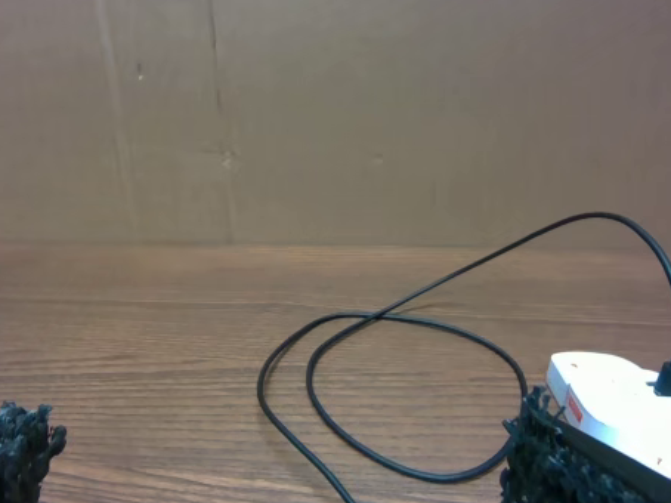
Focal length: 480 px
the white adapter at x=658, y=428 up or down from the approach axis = Down
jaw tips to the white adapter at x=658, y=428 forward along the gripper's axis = 0.13 m
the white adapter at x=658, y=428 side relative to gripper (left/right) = Right
